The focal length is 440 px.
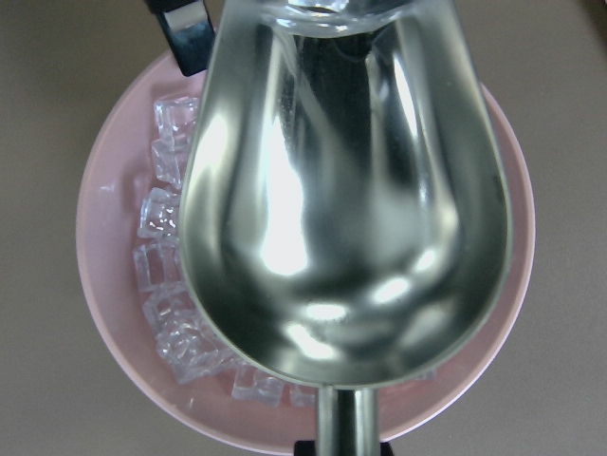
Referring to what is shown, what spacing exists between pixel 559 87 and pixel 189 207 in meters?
0.284

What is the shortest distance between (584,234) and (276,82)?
0.250 m

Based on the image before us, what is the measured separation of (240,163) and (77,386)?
227 millimetres

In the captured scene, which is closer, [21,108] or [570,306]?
[570,306]

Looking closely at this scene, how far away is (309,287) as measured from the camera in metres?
0.131

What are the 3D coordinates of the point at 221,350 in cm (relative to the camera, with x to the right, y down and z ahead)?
(-3.9, 5.8, 20.7)

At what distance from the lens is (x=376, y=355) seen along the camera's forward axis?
0.392 feet

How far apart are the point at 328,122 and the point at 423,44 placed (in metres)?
0.038

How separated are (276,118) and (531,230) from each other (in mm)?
120

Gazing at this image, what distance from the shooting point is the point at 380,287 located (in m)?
0.131

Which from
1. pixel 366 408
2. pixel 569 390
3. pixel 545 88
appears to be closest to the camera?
pixel 366 408

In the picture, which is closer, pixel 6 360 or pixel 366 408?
pixel 366 408

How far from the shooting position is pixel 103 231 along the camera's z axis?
204 mm

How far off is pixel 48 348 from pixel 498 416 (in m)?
0.290

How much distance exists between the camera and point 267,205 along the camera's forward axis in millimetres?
135

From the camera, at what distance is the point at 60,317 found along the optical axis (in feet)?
0.937

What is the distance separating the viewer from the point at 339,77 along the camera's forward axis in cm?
13.7

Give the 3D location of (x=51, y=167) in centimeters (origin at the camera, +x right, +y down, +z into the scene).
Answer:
(-17.2, -4.0, 29.8)

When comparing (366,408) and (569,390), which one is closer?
(366,408)

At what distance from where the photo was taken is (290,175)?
0.136 metres

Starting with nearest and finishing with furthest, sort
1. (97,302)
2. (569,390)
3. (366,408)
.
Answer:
(366,408)
(97,302)
(569,390)

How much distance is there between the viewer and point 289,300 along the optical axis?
130 millimetres

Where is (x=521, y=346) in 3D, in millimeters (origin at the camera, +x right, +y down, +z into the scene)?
(138, 76, 280)
